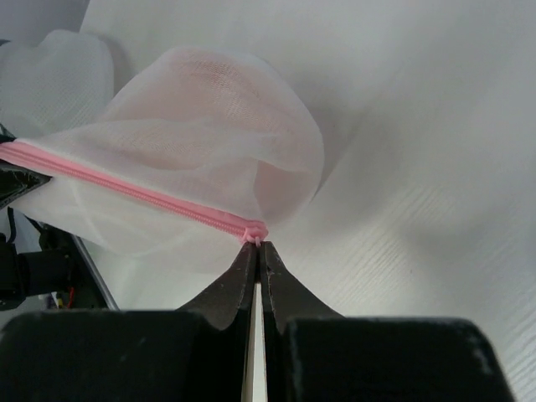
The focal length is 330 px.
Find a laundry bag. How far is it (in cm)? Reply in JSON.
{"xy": [205, 150], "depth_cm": 16.3}
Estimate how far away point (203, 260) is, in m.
0.171
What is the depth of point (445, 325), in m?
0.034
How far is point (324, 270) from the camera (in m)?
0.266
